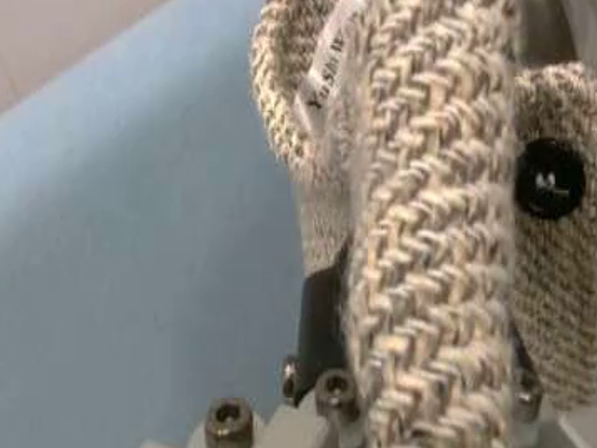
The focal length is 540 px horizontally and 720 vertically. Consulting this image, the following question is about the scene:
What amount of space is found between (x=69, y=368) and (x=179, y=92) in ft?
0.603

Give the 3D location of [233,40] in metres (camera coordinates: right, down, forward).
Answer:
(-0.056, -0.119, 0.485)

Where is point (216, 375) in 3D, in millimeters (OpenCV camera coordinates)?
(-77, 108, 516)

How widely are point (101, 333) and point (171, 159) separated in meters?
0.118

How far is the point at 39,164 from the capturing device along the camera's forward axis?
0.400m

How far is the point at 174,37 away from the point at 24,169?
0.147 m

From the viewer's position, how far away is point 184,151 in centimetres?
46.1

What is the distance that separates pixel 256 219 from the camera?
0.518 meters

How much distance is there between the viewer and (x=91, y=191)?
416mm

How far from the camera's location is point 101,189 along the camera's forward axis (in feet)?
1.381

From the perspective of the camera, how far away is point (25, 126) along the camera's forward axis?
414 millimetres

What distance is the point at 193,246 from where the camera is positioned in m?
0.477

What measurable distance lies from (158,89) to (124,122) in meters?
0.035

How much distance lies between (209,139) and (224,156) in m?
0.018

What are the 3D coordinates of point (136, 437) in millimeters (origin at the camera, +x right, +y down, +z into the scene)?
(-139, 138, 470)

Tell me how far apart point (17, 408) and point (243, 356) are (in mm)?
203

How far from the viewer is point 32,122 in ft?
1.362

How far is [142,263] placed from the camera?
44.9cm
